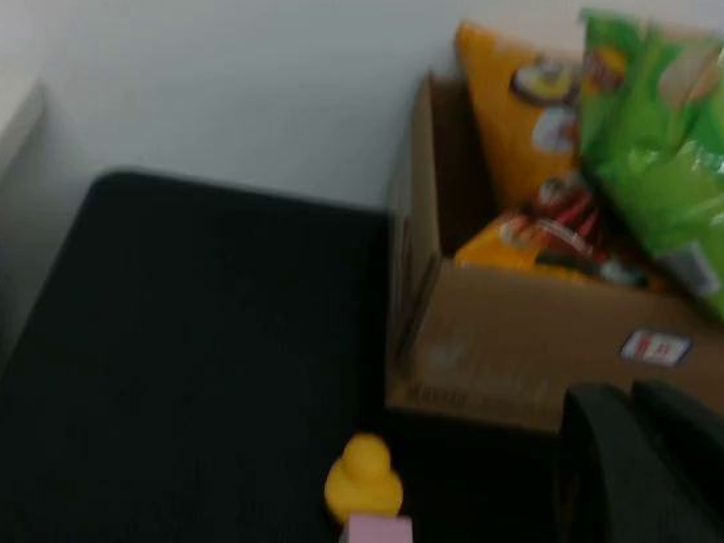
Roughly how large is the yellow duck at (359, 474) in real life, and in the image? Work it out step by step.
Physical size ~ 4.3 cm
Opposite edges: (354, 437), (366, 512)
Size in the image = sqrt((366 - 354)**2 + (512 - 437)**2) = 76 px
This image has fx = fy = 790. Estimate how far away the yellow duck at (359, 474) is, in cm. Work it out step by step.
Distance = focal length * physical size / size in the image = 790 * 4.3 / 76 = 44.7 cm
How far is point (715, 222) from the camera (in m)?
0.401
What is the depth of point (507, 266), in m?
0.452
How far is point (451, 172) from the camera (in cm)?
62.5
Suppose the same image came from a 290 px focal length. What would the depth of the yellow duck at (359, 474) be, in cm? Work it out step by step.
Distance = focal length * physical size / size in the image = 290 * 4.3 / 76 = 16.4 cm
